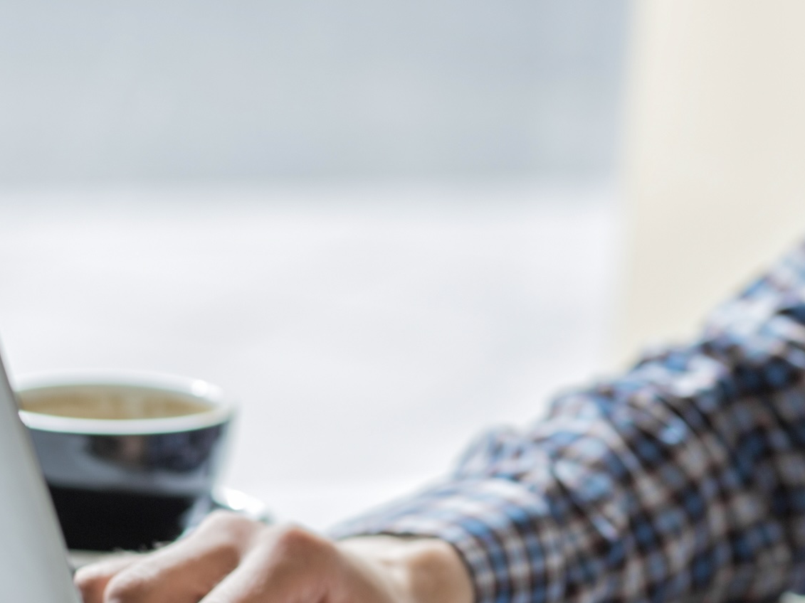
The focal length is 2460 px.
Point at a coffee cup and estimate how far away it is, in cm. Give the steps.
Pixel: (126, 454)
Edges: (19, 416), (235, 505)
Size in the image = sqrt((235 - 19)^2 + (505 - 416)^2) = 234 px
True size: about 10.9 cm
Distance from the camera = focal length * true size / size in the image = 2460 * 10.9 / 234 = 114.6 cm
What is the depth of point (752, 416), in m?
1.193
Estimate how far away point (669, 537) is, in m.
1.125
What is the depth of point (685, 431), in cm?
116.2
